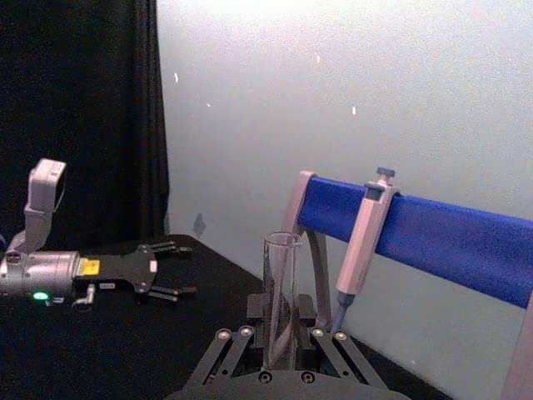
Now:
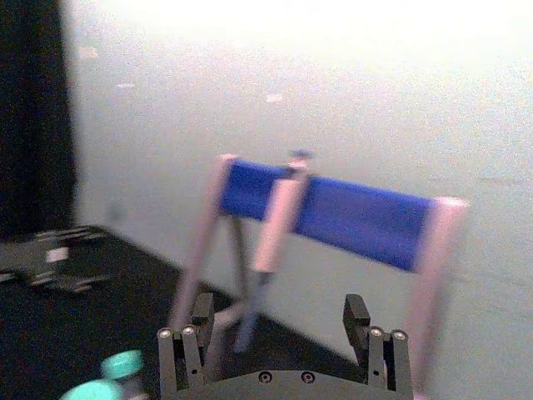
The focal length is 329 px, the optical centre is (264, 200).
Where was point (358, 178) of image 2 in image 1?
[450, 193]
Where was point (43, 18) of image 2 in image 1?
[140, 51]
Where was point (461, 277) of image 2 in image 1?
out of view
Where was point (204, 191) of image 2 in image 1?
[283, 204]
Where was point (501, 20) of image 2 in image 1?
out of view
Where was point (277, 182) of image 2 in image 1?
[359, 201]
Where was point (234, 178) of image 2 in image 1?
[313, 195]
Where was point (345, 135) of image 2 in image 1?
[434, 146]
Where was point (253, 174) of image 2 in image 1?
[333, 192]
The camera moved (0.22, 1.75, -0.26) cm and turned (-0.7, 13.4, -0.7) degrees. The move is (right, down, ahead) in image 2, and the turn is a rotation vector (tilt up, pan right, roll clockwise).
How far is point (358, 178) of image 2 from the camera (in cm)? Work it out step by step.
Same point in image 1: (450, 193)
Lens distortion: small
Corrected for the turn = (450, 193) rotated by (0.7, -13.4, 0.7) degrees = (359, 191)
Shift in y = 191 - 178 = 13 px
Pixels from centre = 191 - 200 = -9 px
Depth = (focal length * move down - pixels from centre * move ahead) / shift = (329 * 1.75 - (-9) * (-0.26)) / 13 = (575.75 - 2.34) / 13 = 573.41 / 13 = 44.1 cm
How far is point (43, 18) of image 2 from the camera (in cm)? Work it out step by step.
Same point in image 1: (140, 51)
Lens distortion: small
Corrected for the turn = (140, 51) rotated by (0.7, -13.4, 0.7) degrees = (43, 24)
Shift in y = 24 - 18 = 6 px, too small to triangulate
Estimated depth ~ 82.2 cm
